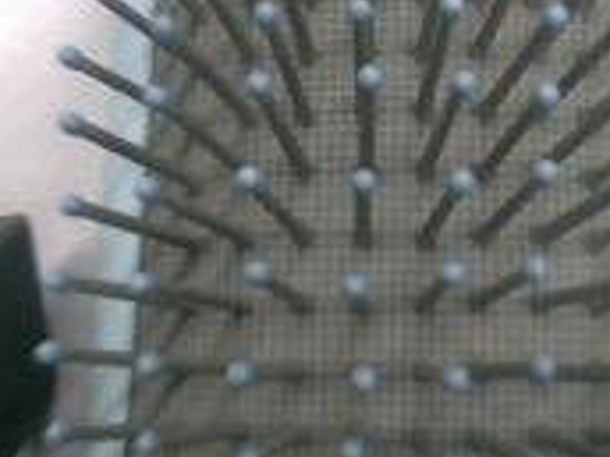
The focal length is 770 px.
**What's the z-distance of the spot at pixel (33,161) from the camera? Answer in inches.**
4.0 in

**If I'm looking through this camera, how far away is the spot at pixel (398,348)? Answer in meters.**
0.076 m

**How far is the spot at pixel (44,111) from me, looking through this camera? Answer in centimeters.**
10.2 cm

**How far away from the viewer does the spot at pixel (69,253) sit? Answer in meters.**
0.098 m

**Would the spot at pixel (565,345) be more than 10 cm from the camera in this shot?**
Nope

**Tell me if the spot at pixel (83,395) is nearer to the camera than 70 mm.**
Nope

